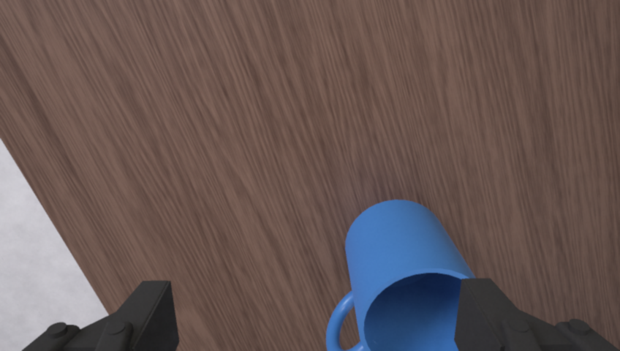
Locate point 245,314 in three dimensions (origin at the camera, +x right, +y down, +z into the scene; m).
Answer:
(-0.054, 0.116, 0.362)

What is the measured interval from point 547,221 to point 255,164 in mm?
228

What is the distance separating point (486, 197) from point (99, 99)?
0.942ft

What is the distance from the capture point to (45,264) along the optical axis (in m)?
1.10

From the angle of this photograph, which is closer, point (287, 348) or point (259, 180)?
point (259, 180)

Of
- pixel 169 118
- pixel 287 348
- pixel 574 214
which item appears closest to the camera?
pixel 169 118

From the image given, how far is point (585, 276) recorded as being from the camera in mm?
351

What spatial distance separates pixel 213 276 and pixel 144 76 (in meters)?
0.16

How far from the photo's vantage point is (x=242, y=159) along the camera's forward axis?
314mm

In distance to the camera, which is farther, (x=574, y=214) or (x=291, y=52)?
(x=574, y=214)

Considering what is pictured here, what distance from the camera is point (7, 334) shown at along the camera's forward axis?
1.18 m

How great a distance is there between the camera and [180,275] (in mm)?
348

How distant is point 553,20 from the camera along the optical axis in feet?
0.93

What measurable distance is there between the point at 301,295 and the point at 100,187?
0.18 metres

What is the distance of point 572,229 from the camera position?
0.34 metres

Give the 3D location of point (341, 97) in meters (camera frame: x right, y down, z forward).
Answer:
(0.021, -0.054, 0.299)

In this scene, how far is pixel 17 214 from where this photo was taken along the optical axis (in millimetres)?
1054
